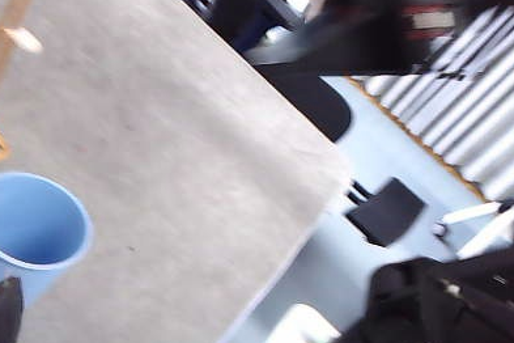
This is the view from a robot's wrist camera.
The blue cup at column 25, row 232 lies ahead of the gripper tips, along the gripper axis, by 0.300 metres.
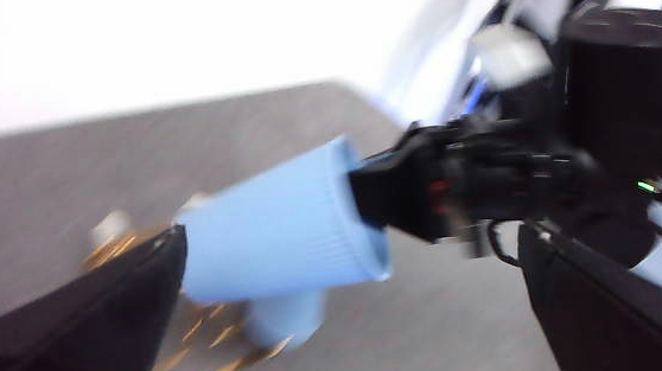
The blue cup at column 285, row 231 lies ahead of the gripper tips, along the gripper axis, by 0.183 metres.
